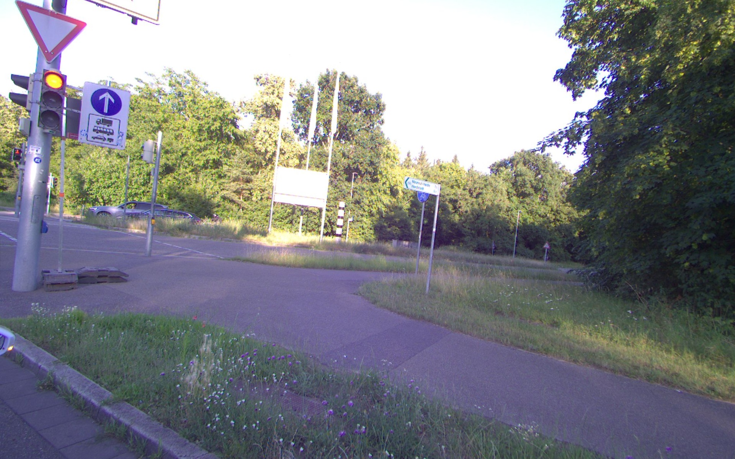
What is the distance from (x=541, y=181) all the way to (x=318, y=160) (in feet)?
151

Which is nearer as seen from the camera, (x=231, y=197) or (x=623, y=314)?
(x=623, y=314)

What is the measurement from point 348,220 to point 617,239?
3895cm

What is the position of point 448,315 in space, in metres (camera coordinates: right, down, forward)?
(1.46, 1.34, 6.93)

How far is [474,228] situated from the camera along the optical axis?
64.9 meters

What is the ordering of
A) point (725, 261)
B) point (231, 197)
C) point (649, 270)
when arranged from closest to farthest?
1. point (725, 261)
2. point (649, 270)
3. point (231, 197)

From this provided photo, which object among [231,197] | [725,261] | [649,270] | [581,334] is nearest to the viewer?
[581,334]

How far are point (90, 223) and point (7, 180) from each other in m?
36.8

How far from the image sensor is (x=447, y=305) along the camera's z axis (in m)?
7.94

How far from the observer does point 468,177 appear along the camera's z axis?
66451 millimetres

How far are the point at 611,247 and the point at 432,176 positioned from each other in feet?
207

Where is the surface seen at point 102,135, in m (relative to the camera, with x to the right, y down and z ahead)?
(-4.14, -1.55, 5.86)

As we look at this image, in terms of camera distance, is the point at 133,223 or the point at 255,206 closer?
the point at 133,223

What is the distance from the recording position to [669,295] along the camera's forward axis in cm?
946

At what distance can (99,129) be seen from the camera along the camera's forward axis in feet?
19.1

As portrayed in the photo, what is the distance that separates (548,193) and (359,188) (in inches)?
1674

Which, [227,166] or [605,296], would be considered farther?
[227,166]

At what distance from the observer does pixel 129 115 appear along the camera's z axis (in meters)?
6.18

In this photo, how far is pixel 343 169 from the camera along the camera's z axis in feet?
165

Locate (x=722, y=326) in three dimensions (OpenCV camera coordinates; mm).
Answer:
(7232, 1706, 7734)

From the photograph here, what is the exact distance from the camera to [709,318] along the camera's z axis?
753 cm

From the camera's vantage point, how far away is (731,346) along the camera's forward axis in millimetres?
6983

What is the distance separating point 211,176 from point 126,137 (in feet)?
132
